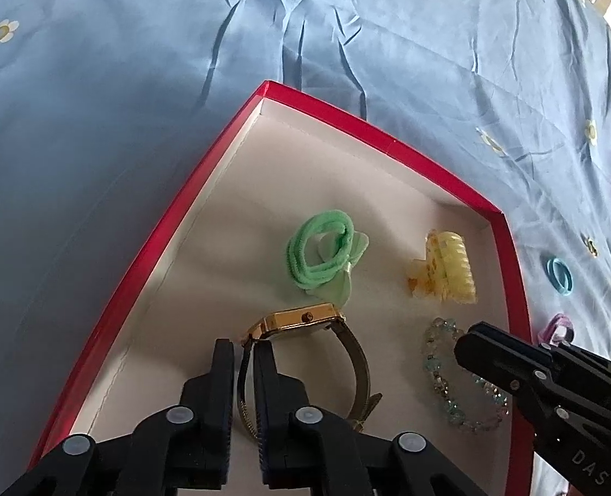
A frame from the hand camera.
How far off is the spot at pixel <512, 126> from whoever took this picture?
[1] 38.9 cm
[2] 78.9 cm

[1] 38.9 cm

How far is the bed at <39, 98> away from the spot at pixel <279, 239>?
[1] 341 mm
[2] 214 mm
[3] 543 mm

[2] 214 mm

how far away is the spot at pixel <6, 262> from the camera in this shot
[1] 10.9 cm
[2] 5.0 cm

[1] 10.9 cm

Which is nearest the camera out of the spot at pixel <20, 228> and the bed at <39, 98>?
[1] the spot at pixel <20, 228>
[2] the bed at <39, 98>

[1] the spot at pixel <20, 228>

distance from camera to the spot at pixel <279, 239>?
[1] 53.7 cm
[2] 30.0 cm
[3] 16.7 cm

[3] 16.7 cm

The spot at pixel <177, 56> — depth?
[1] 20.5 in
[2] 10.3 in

[2] 10.3 in

